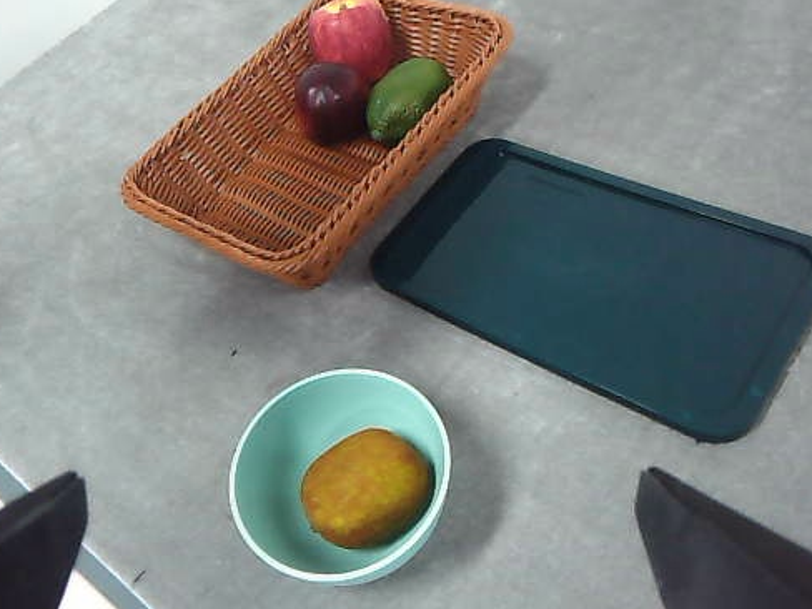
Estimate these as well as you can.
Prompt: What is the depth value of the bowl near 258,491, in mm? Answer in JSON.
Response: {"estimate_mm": 413}

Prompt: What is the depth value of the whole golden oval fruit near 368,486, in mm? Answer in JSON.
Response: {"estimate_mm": 394}

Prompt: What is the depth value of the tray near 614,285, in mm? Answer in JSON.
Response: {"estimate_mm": 486}

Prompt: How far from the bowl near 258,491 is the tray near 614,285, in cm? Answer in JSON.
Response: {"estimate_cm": 26.0}

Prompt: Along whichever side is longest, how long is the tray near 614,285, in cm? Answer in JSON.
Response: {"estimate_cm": 26.9}

